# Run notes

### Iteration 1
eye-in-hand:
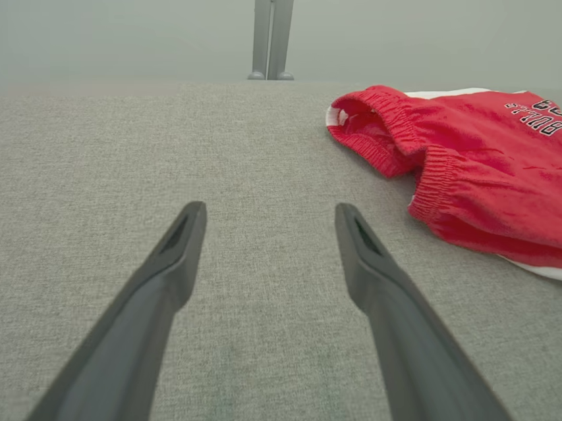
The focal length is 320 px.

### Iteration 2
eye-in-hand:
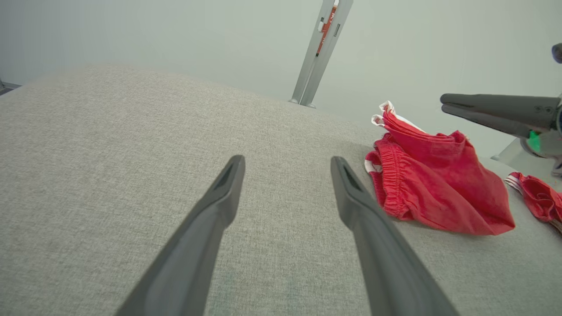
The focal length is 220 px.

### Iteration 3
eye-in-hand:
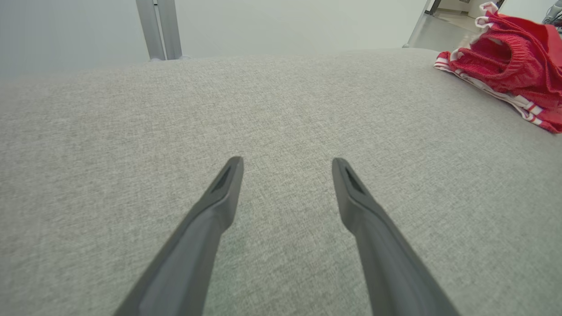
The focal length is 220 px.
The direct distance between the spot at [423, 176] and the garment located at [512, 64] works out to 23.7 centimetres.
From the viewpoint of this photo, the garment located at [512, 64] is 25.1 centimetres away.
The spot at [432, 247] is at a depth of 12.3 centimetres.
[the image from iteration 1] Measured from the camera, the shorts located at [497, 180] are 20.4 centimetres away.
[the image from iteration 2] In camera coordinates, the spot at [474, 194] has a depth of 24.1 centimetres.
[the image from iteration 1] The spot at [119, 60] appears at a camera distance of 62.0 centimetres.
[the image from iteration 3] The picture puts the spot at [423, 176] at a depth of 16.0 centimetres.
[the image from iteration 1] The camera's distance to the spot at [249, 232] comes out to 21.8 centimetres.
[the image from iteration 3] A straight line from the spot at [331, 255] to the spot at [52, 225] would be 13.6 centimetres long.
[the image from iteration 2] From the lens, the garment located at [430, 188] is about 23.5 centimetres away.
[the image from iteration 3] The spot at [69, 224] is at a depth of 10.2 centimetres.
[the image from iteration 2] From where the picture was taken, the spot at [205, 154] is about 23.9 centimetres away.
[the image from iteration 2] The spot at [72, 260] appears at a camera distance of 13.8 centimetres.
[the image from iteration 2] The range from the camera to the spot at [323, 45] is 65.6 centimetres.
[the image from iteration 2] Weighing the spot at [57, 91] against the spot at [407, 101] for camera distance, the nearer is the spot at [57, 91].
